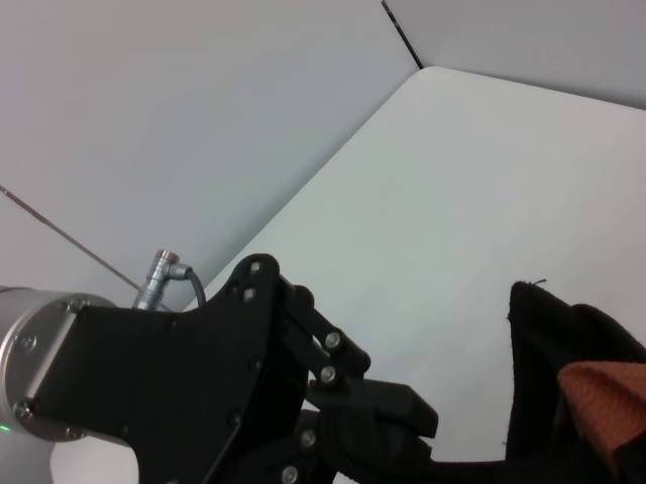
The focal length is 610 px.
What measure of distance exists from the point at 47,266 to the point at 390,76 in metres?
0.434

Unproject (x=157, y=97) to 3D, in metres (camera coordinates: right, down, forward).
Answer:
(-0.170, -0.145, 0.609)

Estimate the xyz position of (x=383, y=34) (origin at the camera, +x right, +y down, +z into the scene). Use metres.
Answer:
(0.061, -0.241, 0.708)

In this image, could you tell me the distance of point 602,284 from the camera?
40.9 centimetres

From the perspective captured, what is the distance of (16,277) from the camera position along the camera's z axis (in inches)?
23.84

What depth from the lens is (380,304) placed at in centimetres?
51.2

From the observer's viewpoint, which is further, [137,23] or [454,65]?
[454,65]

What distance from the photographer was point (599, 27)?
0.473 metres

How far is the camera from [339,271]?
0.565 m

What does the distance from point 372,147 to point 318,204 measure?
0.086 m

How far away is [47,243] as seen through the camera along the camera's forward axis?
60.9 centimetres

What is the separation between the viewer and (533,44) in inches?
21.66

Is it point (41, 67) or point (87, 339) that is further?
point (41, 67)

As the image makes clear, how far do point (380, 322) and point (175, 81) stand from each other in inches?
12.56

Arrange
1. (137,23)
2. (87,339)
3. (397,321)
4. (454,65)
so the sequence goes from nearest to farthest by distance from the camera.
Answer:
(87,339)
(397,321)
(137,23)
(454,65)

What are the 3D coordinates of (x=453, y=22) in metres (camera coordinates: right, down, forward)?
(0.124, -0.222, 0.617)

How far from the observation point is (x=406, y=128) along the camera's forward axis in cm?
65.1

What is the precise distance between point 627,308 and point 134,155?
0.466 meters

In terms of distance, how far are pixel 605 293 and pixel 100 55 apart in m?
0.473

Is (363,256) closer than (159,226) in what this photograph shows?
Yes

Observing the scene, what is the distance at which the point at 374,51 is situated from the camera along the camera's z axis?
71.0 cm

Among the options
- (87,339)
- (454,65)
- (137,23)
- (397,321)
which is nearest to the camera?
(87,339)
